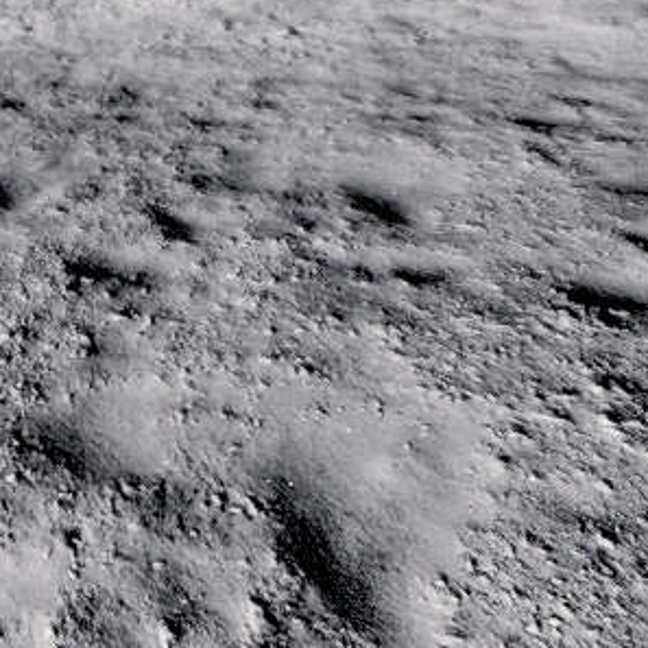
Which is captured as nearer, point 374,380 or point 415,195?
point 374,380

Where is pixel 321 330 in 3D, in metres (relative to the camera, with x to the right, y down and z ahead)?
(-0.05, 0.04, 5.18)

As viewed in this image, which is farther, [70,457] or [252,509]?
[70,457]

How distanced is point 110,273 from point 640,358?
403 centimetres

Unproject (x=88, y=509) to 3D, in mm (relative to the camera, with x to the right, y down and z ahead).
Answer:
(-1320, 1026, 3772)

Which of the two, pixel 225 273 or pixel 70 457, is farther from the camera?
pixel 225 273

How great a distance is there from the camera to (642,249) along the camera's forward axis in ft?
20.2

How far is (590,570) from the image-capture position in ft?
11.7

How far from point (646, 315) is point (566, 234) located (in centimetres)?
128

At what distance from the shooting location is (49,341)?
198 inches

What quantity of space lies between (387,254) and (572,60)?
6850 mm

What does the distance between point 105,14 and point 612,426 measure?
1535cm

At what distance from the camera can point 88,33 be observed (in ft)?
46.9

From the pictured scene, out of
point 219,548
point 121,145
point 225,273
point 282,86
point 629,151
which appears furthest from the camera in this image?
point 282,86

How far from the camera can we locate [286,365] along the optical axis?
4833 millimetres

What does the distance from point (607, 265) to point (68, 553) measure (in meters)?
4.57

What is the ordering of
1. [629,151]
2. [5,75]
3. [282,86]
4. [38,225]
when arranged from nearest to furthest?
1. [38,225]
2. [629,151]
3. [282,86]
4. [5,75]

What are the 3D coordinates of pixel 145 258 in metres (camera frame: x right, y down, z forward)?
(-1.63, -0.60, 6.10)

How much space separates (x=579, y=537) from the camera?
373 cm

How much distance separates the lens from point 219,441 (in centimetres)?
422

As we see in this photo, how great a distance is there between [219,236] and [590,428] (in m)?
3.55

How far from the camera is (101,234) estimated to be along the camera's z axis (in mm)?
6506

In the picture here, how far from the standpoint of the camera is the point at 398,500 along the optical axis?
12.7ft
